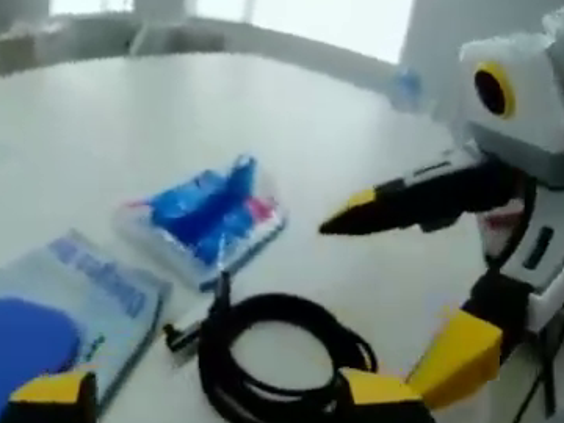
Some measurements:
am i right that the blue disc is further from camera than the surface at (55, 381) Yes.
Find the blue-and-pink packet and give the pixel. (202, 215)
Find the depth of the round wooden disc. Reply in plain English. I'd need a view that shows the round wooden disc, and this one doesn't.
Give me the depth of the surface at (310, 331). Reply in plain English. The camera is separated from the surface at (310, 331) by 8.7 in.
How far off is the surface at (221, 242) from whoever took this picture? Reply in plain English. The distance between the lens and the surface at (221, 242) is 10.4 in.
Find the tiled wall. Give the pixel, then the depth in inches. No tiled wall in view, so I can't say.
